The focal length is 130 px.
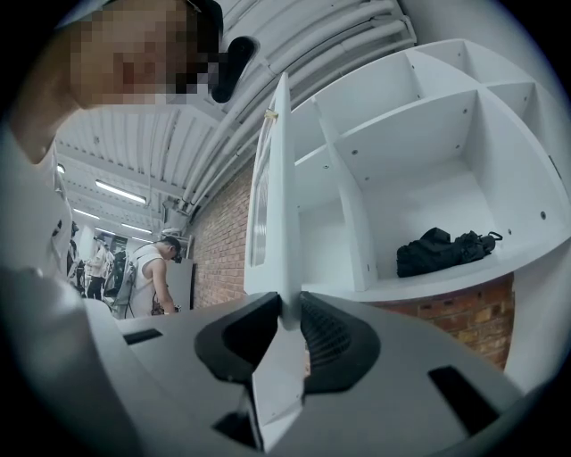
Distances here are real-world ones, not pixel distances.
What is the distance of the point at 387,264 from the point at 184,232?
4393 millimetres

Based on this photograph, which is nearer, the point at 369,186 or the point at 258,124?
the point at 369,186

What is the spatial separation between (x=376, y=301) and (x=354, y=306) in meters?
0.130

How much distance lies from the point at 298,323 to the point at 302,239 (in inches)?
18.17

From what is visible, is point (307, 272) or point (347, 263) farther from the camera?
point (307, 272)

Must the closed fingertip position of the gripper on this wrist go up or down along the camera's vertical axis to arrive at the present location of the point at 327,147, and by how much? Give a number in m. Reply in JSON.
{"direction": "up", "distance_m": 0.239}

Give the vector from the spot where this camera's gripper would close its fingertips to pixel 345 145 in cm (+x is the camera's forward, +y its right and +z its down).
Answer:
(17.0, 14.4, -24.8)

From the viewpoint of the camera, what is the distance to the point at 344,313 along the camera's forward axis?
69 millimetres

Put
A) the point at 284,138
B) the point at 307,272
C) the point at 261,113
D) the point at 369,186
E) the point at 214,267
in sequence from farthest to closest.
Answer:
the point at 214,267, the point at 261,113, the point at 307,272, the point at 369,186, the point at 284,138

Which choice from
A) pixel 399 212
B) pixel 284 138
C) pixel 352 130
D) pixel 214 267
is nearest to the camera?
pixel 284 138

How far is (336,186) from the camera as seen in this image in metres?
0.427

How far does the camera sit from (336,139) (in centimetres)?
26.9

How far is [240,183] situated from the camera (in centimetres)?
141.1

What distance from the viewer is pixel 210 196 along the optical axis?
2.260m

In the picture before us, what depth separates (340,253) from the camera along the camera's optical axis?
0.438m

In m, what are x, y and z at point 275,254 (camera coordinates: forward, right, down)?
(0.123, -0.012, 0.025)

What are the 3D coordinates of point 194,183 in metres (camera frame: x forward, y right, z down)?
(1.714, -1.391, -0.651)

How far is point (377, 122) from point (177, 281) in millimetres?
2570

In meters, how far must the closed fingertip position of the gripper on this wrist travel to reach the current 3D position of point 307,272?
0.425

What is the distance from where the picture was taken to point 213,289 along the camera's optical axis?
125.0 centimetres

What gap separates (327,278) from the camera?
1.463 ft

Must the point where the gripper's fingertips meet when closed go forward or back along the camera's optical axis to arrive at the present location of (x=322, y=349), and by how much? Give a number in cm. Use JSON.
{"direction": "back", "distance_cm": 3.6}

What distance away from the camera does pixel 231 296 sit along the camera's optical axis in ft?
3.220

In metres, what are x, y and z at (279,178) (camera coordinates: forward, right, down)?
(0.137, -0.009, -0.051)

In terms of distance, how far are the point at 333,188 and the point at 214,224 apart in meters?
1.673

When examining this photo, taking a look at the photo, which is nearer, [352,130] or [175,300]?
[352,130]

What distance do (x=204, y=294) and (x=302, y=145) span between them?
183.8cm
